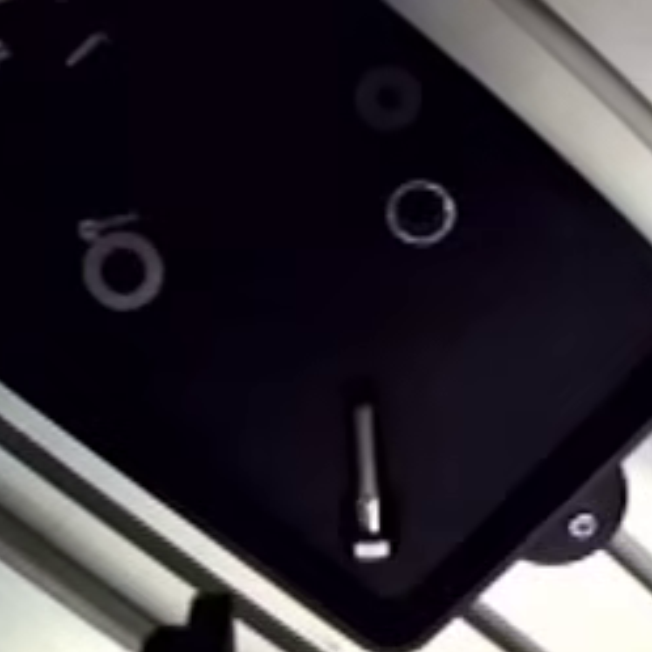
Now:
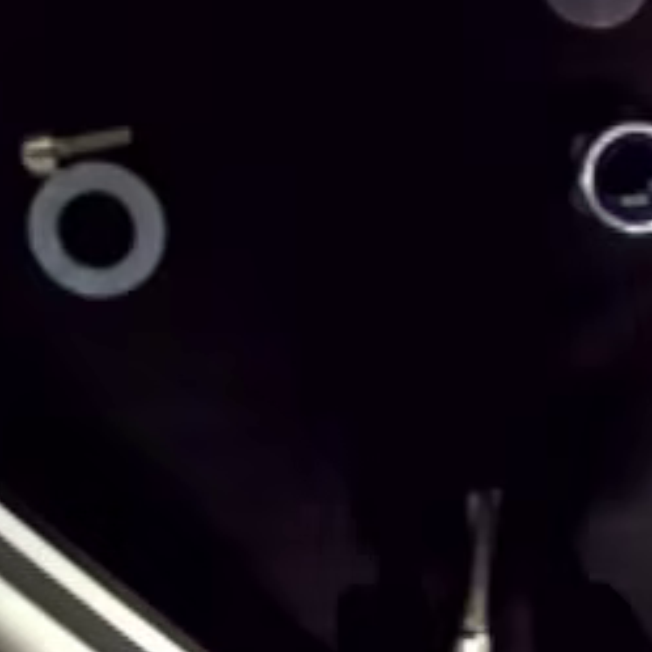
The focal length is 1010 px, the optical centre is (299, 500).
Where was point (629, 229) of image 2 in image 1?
[418, 241]
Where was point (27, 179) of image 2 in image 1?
[80, 243]
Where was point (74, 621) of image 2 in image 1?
[121, 524]
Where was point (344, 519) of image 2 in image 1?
[282, 435]
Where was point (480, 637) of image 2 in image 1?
[373, 500]
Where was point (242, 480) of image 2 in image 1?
[219, 415]
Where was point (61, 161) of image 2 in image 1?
[100, 232]
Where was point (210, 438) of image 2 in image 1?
[198, 391]
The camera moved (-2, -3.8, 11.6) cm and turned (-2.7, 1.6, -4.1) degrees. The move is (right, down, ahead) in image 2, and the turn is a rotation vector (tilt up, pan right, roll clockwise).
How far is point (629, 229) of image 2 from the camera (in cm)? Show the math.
Match in image 1: (418, 241)
Lens distortion: too large to triangulate
Depth by eye ≈ 14.2 cm
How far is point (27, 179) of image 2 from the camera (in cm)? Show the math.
Match in image 1: (80, 243)
Lens distortion: too large to triangulate
Depth by eye ≈ 15.5 cm
